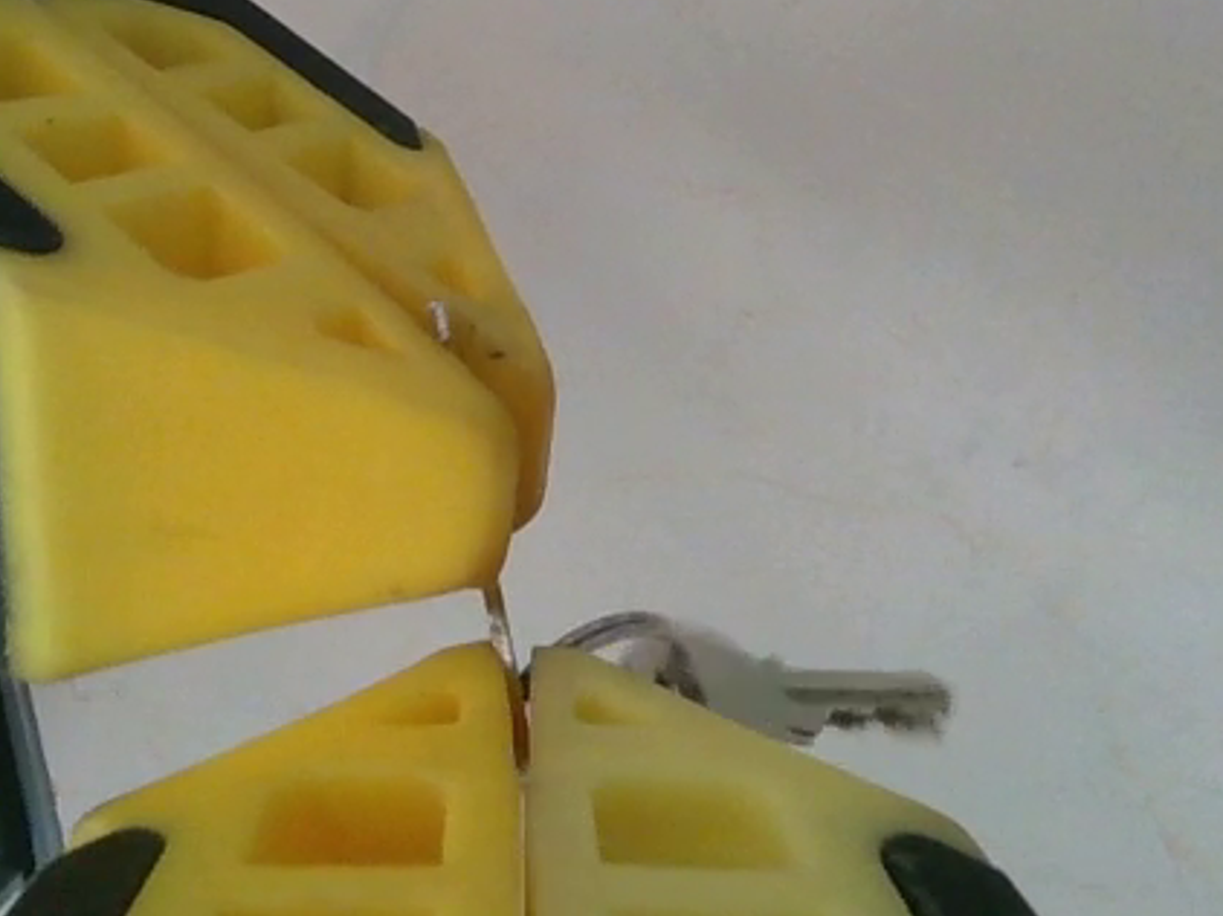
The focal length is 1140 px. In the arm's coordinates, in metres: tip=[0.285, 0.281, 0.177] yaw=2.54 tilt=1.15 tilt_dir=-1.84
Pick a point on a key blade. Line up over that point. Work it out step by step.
Key blade: at (815, 700)
Going straight down, the gripper lands at: (523, 709)
Error right in the picture ~ -0.041 m (measured in the arm's xy plane; from this camera angle, the point appears right of the landing spot)
Error up in the picture ~ 0.040 m
Picture right, in the arm's axes = (cos(yaw), sin(yaw)) = (cos(2.54), sin(2.54)) = (-0.824, 0.566)
Picture up, in the arm's axes = (-sin(yaw), cos(yaw)) = (-0.566, -0.824)
Move = error right * picture right + error up * picture up = -0.041 * (-0.824, 0.566) + 0.040 * (-0.566, -0.824) = (0.011, -0.056) m
Target = tip + move = (0.285, 0.281) + (0.011, -0.056) = (0.296, 0.225) m
Length of the move = sqrt(0.011**2 + (-0.056)**2) = 0.057 m
Already lined up (within 0.02 m)? 0.057 >= 0.02, so no
